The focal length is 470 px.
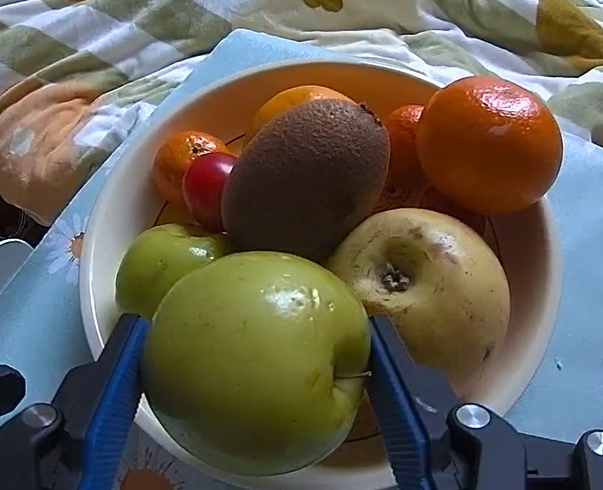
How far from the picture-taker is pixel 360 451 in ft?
0.508

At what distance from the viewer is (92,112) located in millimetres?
551

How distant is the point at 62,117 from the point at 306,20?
1.181 feet

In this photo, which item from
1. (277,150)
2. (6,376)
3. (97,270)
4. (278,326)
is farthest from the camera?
(97,270)

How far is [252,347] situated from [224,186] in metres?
0.088

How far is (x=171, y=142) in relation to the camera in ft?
0.678

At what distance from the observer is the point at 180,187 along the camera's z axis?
0.652 feet

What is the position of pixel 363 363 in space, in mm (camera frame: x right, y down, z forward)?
(15, 27, 105)

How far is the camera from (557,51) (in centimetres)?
51.5

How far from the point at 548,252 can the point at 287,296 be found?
0.414 feet

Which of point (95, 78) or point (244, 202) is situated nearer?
point (244, 202)

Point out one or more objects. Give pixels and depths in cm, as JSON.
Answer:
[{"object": "yellow apple", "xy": [431, 282], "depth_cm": 13.2}, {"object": "small red fruit", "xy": [207, 177], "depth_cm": 17.8}, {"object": "kiwi", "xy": [302, 177], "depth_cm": 14.9}, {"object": "cream bowl", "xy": [92, 265], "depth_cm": 18.2}]

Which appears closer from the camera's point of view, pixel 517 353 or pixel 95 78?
pixel 517 353

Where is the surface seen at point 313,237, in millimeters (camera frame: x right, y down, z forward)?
(4, -3, 154)

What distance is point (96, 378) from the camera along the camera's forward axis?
88 mm

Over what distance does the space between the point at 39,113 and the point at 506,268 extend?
2.023ft

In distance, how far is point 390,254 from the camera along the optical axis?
143mm

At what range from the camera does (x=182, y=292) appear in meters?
0.105
